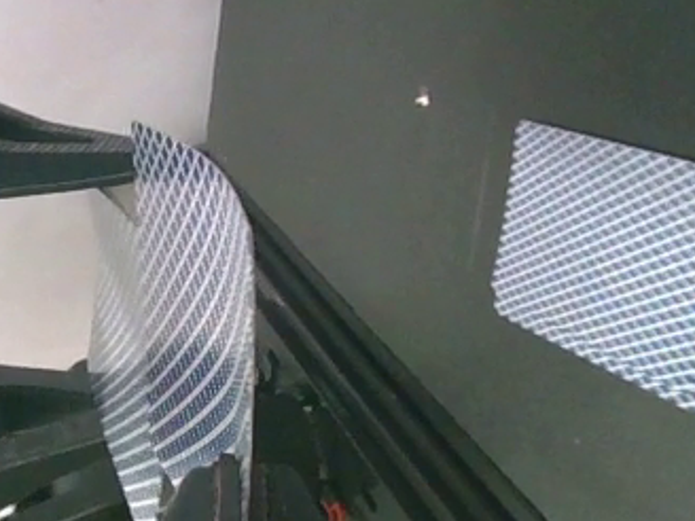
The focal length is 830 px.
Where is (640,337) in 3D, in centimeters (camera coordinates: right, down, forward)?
(8.3, 2.2, 25.5)

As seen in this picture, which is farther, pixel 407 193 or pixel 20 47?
pixel 20 47

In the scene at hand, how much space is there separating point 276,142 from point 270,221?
47 mm

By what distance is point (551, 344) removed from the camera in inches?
11.32

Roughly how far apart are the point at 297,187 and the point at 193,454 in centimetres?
32.5

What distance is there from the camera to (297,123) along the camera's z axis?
0.447 metres

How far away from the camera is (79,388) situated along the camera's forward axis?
226 millimetres

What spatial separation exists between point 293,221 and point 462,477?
177mm

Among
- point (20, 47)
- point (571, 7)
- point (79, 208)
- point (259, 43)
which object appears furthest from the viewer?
point (79, 208)

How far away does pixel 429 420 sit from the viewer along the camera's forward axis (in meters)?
0.353

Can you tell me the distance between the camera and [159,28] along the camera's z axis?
0.603m

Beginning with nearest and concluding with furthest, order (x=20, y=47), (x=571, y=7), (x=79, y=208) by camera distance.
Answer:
1. (x=571, y=7)
2. (x=20, y=47)
3. (x=79, y=208)

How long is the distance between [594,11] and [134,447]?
189 mm

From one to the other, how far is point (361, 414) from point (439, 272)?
3.65 inches

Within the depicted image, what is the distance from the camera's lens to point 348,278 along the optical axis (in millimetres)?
409

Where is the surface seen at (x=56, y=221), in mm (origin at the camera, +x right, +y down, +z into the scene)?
(-233, -31, 642)

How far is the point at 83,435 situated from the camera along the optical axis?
7.81 inches

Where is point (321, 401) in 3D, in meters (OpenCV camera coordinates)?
(-0.014, 0.069, 0.417)

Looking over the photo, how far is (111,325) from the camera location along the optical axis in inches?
7.19

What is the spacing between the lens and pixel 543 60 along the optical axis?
0.282 metres

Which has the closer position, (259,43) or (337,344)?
(337,344)

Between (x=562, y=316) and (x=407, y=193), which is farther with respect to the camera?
(x=407, y=193)

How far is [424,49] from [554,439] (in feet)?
0.515
